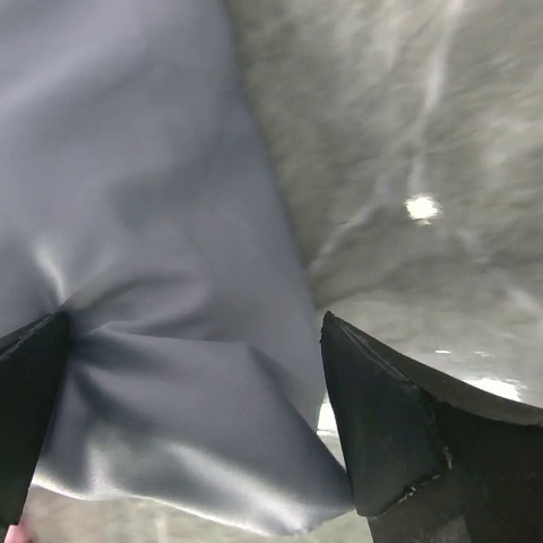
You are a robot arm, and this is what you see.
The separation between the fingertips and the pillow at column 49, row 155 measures 86 millimeters.
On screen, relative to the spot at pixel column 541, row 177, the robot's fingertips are lower.
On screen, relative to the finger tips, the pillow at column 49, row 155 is higher.
